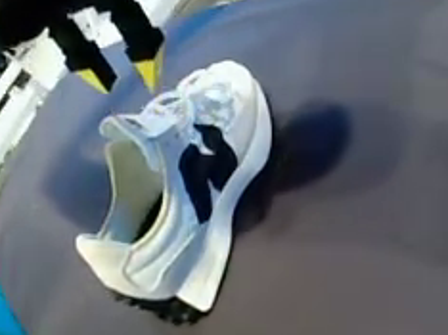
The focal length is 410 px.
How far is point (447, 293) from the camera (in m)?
0.231
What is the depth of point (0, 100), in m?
4.524
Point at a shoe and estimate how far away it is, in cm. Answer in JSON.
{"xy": [186, 157], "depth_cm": 34.6}
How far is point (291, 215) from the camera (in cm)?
35.1
